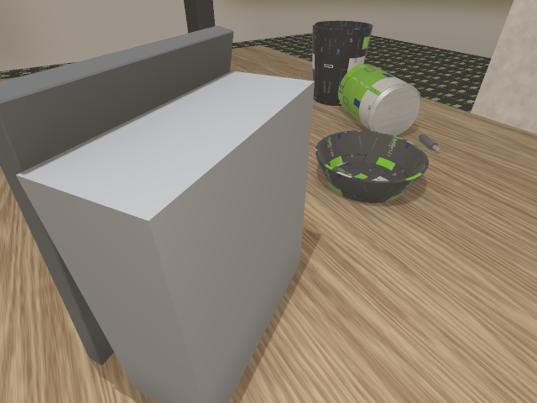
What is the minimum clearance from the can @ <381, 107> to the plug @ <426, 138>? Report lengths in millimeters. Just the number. 17
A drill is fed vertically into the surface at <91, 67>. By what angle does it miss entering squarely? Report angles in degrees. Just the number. 11
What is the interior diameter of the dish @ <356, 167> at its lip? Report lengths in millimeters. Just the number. 108
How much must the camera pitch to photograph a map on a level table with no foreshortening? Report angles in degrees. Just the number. 53
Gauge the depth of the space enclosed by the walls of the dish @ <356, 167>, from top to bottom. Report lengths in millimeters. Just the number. 32
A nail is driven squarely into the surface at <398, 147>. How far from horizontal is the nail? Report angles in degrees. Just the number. 21
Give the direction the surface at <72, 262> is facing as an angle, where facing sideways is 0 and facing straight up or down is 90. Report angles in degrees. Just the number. 0
